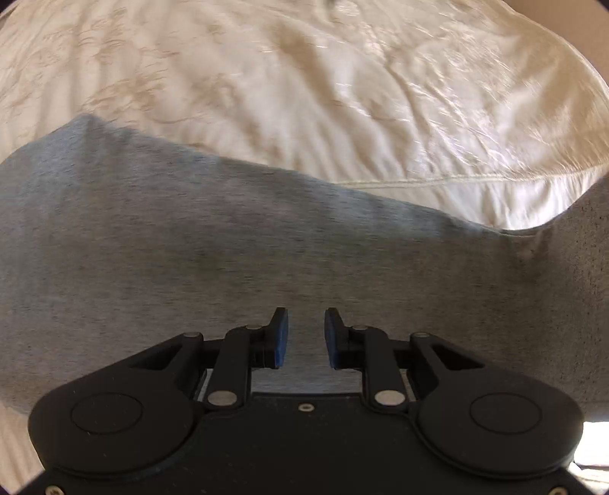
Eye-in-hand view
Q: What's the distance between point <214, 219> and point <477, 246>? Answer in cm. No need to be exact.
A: 23
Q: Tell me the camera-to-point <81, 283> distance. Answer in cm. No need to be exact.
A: 15
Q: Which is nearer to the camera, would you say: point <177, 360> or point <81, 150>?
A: point <177, 360>
